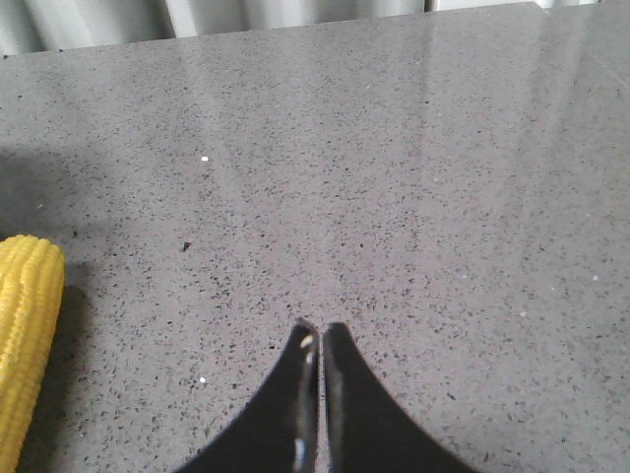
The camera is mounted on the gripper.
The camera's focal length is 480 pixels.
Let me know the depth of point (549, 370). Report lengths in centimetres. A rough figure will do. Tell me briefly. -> Looking through the camera, point (549, 370) is about 23 centimetres away.
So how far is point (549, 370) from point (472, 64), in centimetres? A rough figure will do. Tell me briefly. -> Measured point to point, point (549, 370) and point (472, 64) are 32 centimetres apart.
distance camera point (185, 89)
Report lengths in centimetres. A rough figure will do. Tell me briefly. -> The estimated depth of point (185, 89) from the camera is 46 centimetres.
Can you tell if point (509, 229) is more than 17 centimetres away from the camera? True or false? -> true
